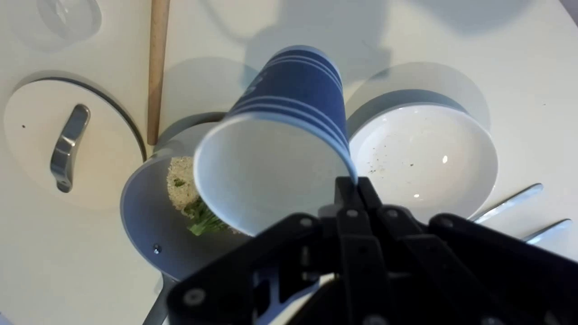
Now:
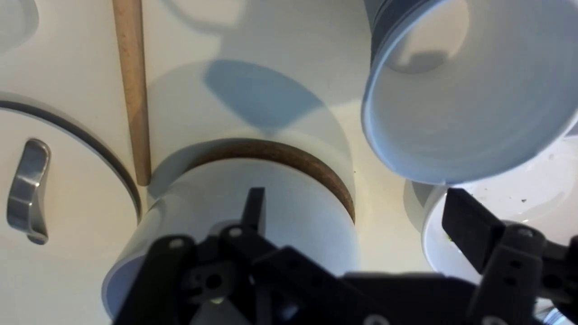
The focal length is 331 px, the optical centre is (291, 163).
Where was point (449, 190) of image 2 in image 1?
on the gripper
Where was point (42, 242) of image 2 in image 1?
[67, 190]
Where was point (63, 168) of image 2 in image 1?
[96, 127]
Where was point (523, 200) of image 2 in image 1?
[411, 165]
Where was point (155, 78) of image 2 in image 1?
[171, 65]
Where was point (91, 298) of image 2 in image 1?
[93, 252]
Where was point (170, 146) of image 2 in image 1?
[174, 116]
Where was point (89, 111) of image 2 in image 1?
[121, 87]
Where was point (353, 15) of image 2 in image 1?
[295, 33]
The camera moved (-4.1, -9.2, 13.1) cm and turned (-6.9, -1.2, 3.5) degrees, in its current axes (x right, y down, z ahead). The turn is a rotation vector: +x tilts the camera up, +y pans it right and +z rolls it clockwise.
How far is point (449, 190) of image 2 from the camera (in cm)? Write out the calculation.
In image 1: it moves with the camera, so can't triangulate
Estimated depth ~ 15.5 cm
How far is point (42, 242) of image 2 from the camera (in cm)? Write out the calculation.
In image 1: (67, 190)
Lens distortion: small
Without the rotation = (67, 190) rotated by (6.9, 1.2, -3.5) degrees = (79, 163)
Parallax in y = 163 - 242 = -79 px
Pixels from centre = 163 - 163 = 0 px
Depth = (focal length * move down - pixels from centre * move ahead) / parallax = (331 * (-9.2) - 0 * 13.1) / (-79) = (-3045.2 - 0) / (-79) = -3045.2 / (-79) = 38.5 cm
